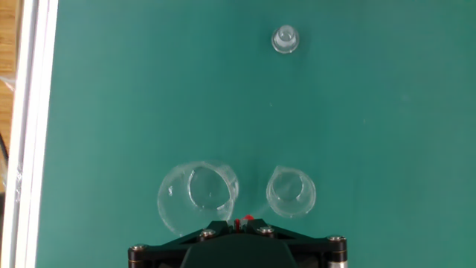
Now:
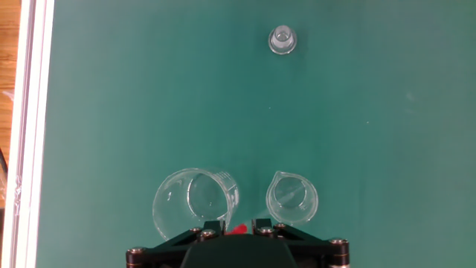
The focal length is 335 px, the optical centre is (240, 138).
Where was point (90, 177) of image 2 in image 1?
[93, 167]
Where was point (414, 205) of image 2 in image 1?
[405, 201]
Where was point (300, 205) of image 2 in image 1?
[298, 197]
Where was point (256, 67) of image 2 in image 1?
[259, 64]
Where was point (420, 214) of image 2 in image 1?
[410, 209]
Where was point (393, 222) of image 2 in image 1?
[385, 217]
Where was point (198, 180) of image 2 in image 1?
[198, 172]
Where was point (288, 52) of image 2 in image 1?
[290, 51]
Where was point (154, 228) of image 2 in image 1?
[158, 218]
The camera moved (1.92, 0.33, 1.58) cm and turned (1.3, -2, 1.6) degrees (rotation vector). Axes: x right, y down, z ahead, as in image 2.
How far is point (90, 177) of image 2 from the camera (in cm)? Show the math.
In image 1: (93, 167)
Lens distortion: small
With the camera's turn undone = (93, 167) rotated by (-1.3, 2, -1.6) degrees = (107, 178)
Disparity in x = 107 - 90 = 17 px
Pixels from centre = 107 - 240 = -133 px
Depth = (focal length × move right - pixels from centre × move ahead) / disparity = (335 × 1.92 - (-133) × 1.58) / 17 = (643.2 - (-210.14)) / 17 = 853.34 / 17 = 50.2 cm
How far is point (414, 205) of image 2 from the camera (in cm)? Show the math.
In image 1: (405, 201)
Lens distortion: small
With the camera's turn undone = (405, 201) rotated by (-1.3, 2, -1.6) degrees = (422, 205)
Disparity in x = 422 - 414 = 8 px, too small to triangulate
Depth by eye ≈ 43.7 cm
